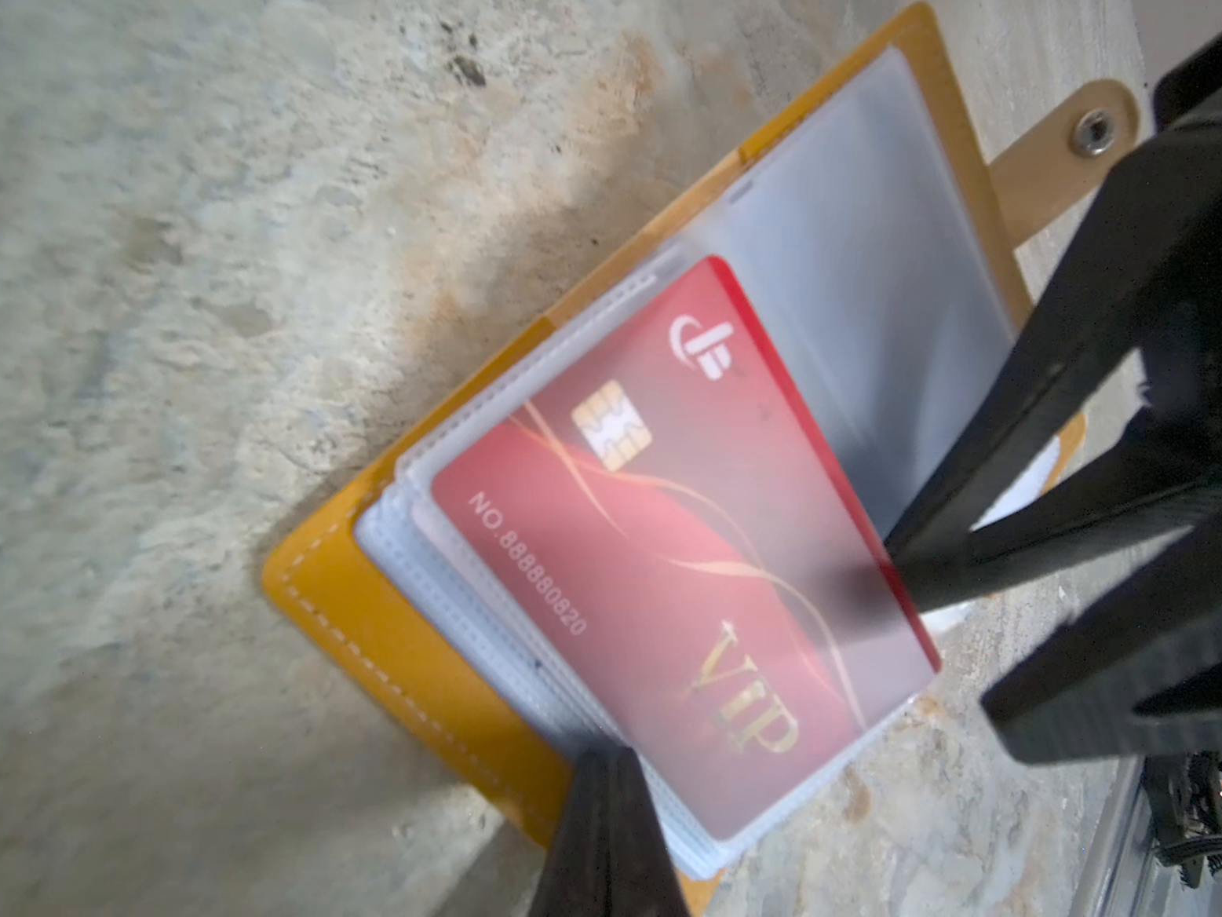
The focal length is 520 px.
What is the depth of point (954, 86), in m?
0.106
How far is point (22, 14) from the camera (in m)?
0.066
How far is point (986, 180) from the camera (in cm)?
11.1
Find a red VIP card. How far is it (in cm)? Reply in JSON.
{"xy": [654, 506], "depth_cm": 8.2}
